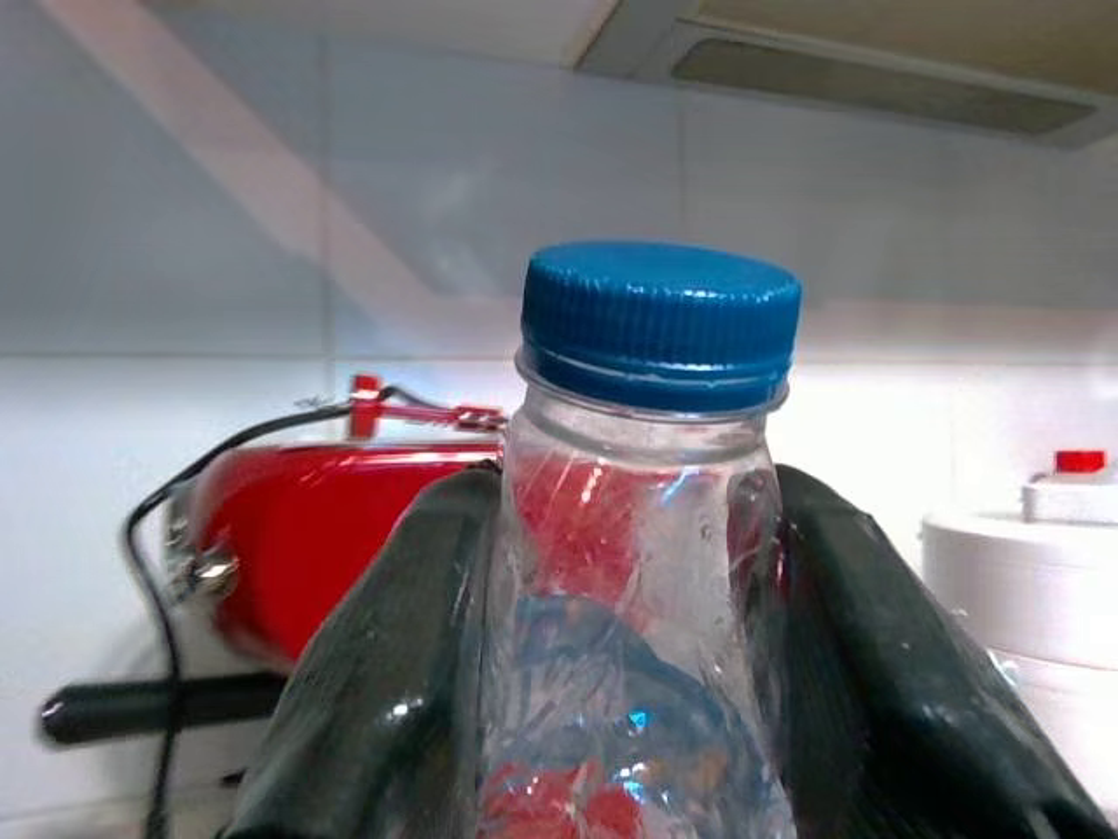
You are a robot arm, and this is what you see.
The range from the camera to the blue cap is 2.6 inches.
The estimated length of the blue cap is 1.1 inches.
